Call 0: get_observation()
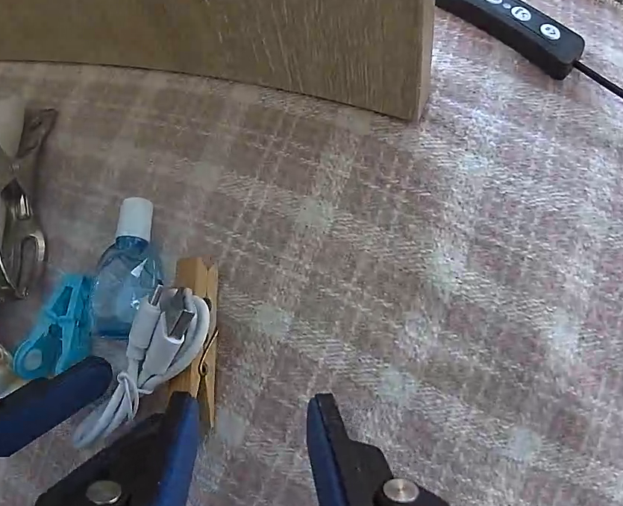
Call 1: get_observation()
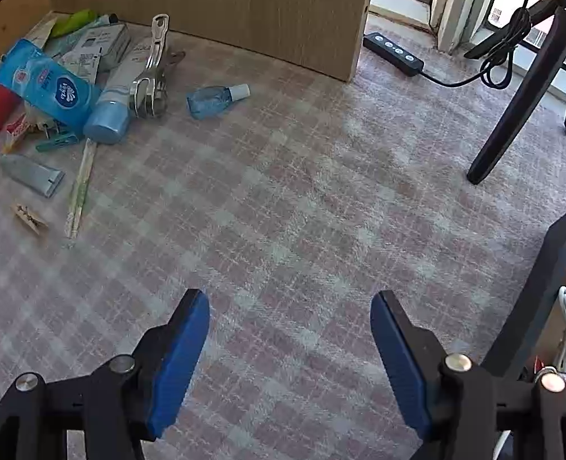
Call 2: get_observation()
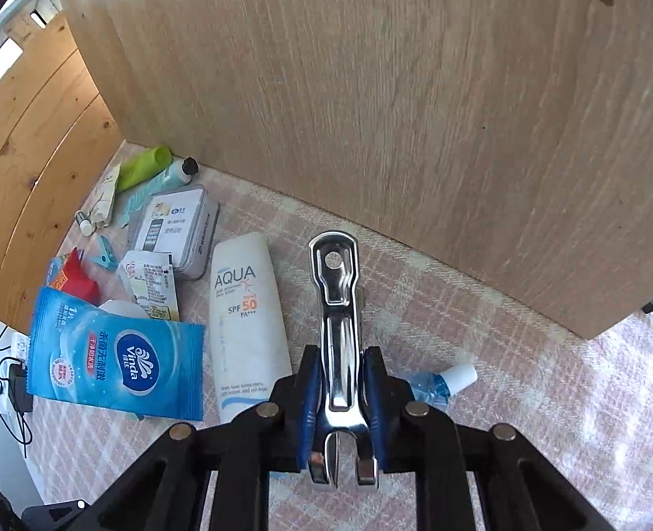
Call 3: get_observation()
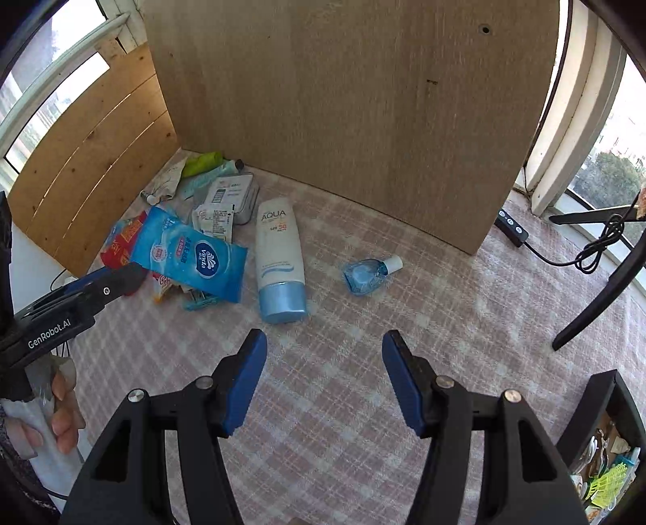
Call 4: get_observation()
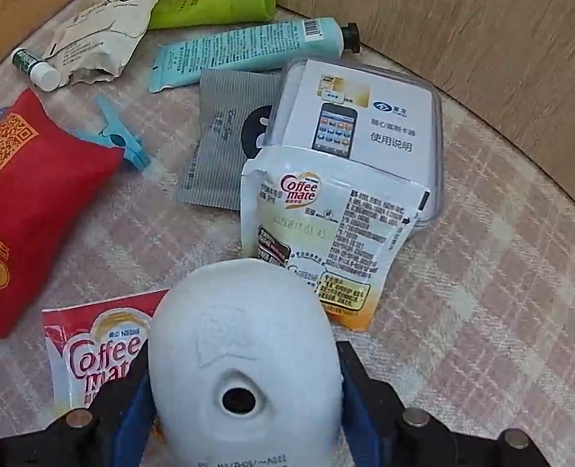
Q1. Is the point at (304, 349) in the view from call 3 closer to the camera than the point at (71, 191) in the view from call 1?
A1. yes

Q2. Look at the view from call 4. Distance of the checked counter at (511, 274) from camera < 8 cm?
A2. no

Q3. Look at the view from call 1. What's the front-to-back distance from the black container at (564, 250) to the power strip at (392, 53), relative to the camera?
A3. 11.8 cm

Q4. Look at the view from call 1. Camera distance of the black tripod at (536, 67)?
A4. 17.5 cm

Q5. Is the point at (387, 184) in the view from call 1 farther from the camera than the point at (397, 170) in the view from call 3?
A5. yes

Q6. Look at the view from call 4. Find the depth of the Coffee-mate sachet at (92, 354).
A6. 11.9 cm

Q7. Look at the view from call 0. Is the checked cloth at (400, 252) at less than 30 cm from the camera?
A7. yes

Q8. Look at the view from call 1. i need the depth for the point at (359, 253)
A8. 23.1 cm

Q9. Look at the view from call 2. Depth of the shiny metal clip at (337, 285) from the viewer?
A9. 10.6 cm

